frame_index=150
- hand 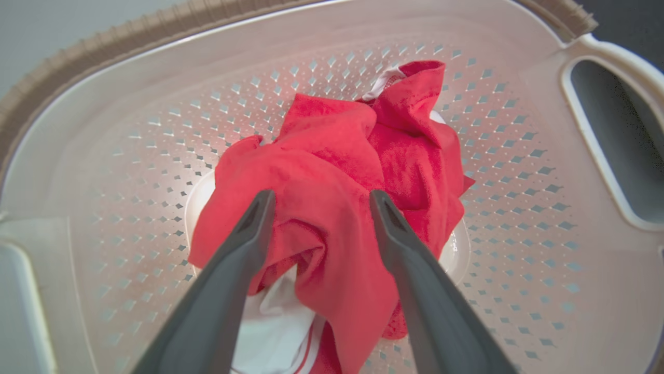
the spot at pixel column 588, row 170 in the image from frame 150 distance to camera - 142mm
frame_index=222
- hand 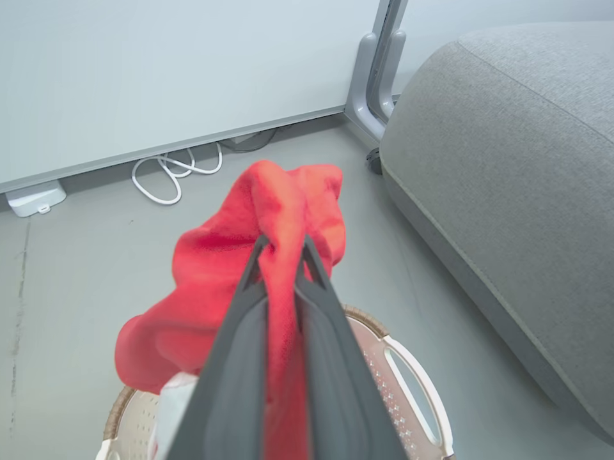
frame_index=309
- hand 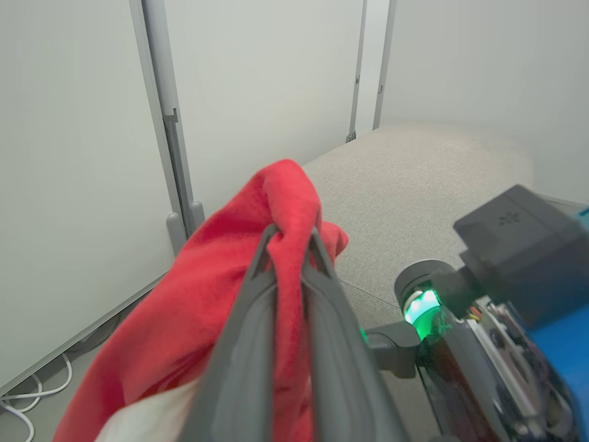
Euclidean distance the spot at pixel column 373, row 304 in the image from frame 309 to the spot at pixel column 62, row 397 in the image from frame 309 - 676mm
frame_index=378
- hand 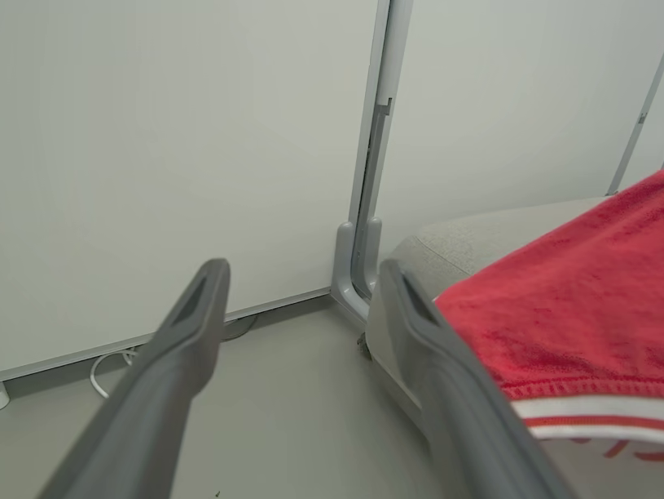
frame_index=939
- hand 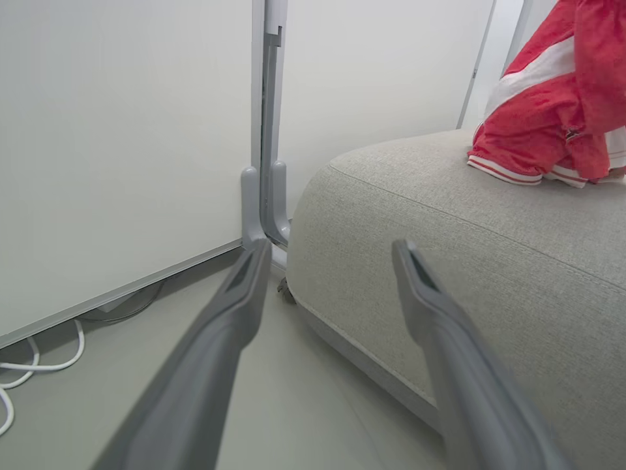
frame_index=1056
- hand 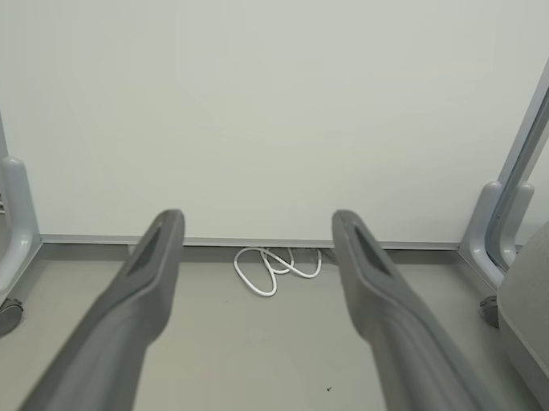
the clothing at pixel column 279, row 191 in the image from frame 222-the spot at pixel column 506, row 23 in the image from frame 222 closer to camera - the clothing at pixel column 279, row 191 in the image from frame 222
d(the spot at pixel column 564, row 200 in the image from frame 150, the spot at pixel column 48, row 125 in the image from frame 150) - 275mm
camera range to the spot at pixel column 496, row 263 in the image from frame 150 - 210mm
